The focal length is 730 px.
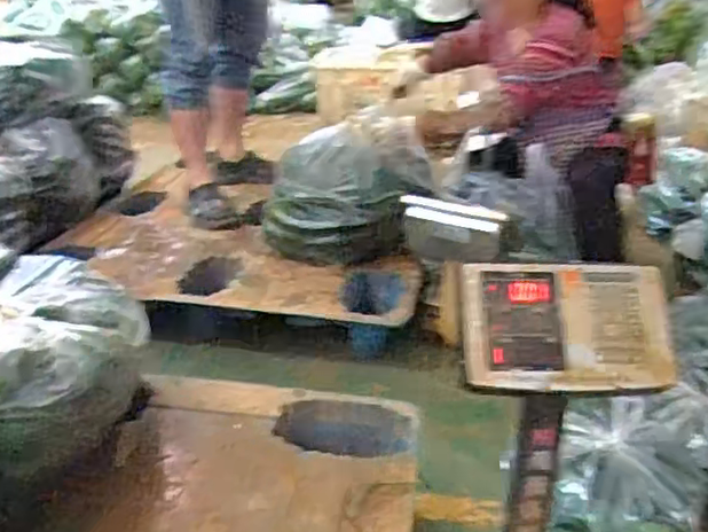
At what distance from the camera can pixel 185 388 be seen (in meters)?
1.349

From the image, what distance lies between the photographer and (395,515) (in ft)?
3.470

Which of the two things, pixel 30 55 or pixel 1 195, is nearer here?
pixel 1 195

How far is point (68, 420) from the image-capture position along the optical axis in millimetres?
1017

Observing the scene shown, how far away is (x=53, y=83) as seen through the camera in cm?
228.4

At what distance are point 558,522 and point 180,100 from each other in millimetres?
1546

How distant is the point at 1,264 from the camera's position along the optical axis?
1276 mm

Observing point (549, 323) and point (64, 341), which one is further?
point (64, 341)

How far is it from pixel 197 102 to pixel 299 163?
1.725ft

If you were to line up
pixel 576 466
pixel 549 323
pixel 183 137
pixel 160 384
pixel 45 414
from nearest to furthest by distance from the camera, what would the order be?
1. pixel 549 323
2. pixel 45 414
3. pixel 576 466
4. pixel 160 384
5. pixel 183 137

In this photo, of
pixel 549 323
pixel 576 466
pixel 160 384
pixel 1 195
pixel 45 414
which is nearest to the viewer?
pixel 549 323

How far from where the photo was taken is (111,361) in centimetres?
110.0

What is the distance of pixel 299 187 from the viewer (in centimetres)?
184.8

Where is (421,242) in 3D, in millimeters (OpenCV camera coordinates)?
(144, -51, 1574)

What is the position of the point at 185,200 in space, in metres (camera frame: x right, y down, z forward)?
(-0.526, -0.205, 2.275)

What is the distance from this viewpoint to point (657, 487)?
45.37 inches

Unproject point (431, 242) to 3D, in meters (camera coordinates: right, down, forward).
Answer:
(0.165, -0.050, 1.555)

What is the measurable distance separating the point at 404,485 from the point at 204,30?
1517 millimetres

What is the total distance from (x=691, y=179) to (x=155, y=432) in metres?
1.794

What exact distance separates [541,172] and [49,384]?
1141 millimetres

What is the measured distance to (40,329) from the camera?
3.486ft

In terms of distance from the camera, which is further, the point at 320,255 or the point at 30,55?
the point at 30,55

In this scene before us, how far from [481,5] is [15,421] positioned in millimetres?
1593
